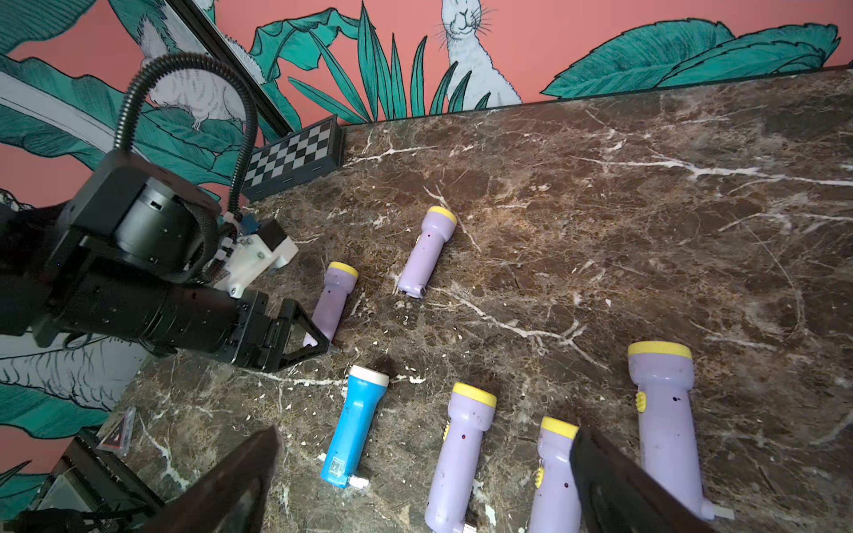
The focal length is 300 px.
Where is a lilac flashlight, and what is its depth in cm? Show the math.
Position in the image: (440, 220)
Endpoints: (407, 294), (445, 209)
Size in pixels = √((445 − 407)² + (294 − 209)²) = 93 px
Actual size ≈ 12.1 cm
Distance = focal length × actual size ÷ size in pixels = 300 × 12.1 ÷ 93 = 39.0 cm
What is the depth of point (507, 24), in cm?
46.4
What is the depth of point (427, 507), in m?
0.278
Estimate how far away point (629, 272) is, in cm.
33.5
